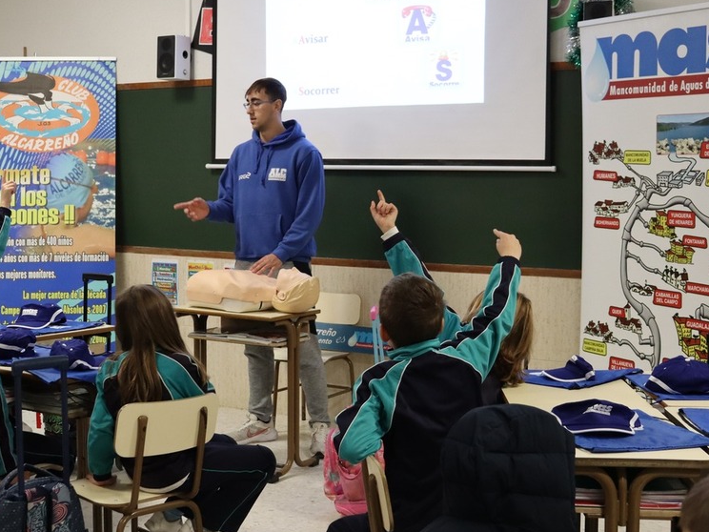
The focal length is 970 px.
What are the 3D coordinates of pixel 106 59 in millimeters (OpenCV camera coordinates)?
(-1634, -1358, 6371)

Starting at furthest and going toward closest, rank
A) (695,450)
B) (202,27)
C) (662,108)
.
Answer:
(202,27) → (662,108) → (695,450)

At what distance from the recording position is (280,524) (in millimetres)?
4040

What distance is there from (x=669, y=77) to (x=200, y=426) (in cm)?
276

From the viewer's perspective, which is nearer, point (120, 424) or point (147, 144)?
point (120, 424)

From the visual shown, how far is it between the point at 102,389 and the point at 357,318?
106 inches

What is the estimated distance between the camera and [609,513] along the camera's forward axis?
2.45m

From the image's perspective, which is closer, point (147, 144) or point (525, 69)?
point (525, 69)

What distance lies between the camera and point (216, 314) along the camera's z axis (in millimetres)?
4715

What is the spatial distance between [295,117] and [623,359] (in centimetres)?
238

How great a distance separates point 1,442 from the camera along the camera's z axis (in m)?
3.17

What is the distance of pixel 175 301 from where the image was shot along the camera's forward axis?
6.42m

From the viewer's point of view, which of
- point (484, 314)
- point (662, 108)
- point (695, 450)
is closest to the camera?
point (695, 450)

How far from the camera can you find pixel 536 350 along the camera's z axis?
521cm

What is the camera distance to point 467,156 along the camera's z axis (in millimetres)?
5284

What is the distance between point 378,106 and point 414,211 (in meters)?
0.63

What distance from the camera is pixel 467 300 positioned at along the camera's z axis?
211 inches

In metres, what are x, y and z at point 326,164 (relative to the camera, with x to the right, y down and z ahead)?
(-0.17, -0.60, 5.70)

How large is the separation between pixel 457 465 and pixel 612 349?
10.3 feet

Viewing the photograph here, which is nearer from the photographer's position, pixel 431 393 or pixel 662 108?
pixel 431 393

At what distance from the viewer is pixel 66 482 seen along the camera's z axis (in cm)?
279

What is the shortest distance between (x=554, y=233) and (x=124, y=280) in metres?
3.03

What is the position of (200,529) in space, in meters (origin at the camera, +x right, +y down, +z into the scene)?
(-0.51, 0.87, 3.18)
